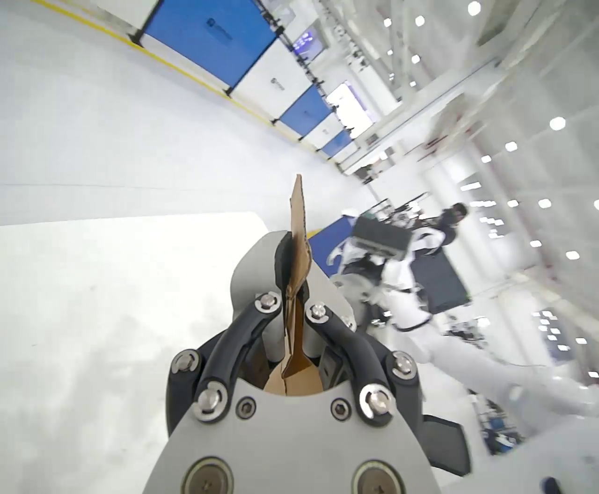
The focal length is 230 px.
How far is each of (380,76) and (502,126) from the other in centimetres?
319.8

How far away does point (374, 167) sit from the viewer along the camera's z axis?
282.54 inches

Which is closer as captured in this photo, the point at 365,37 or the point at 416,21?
the point at 416,21

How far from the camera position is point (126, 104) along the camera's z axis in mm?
1558

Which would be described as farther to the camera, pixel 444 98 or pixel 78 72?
pixel 444 98

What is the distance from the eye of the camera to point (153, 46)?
2.19 metres

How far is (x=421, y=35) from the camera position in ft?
15.62

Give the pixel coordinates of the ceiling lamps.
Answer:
(557,123)

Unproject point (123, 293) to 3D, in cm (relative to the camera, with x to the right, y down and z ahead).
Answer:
(-30.8, 7.3, 39.8)

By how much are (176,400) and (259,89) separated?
4.47 m

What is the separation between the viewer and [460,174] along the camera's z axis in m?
6.19

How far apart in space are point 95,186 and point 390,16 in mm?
6926

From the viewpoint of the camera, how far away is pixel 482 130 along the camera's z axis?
5387 mm

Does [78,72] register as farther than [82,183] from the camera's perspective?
Yes

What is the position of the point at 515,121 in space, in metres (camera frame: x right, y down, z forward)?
(4.794, -2.809, 4.350)

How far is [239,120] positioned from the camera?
10.406ft

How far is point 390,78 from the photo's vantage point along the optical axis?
226.84 inches

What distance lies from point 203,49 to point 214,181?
1.91 m
